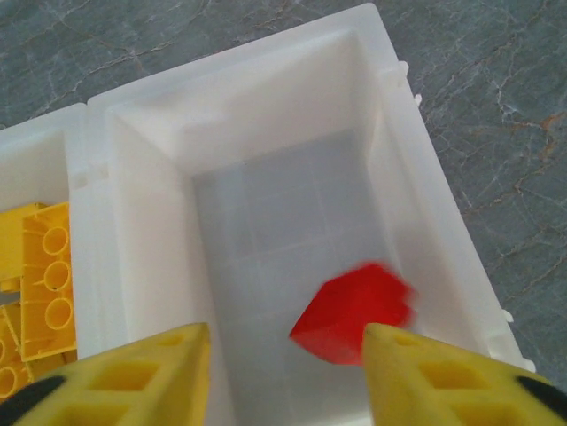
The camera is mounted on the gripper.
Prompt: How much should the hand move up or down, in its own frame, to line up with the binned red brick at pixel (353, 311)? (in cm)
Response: down by 2.6

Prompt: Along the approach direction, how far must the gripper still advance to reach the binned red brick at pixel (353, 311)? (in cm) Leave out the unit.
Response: 4.0

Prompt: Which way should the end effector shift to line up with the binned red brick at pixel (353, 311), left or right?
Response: right

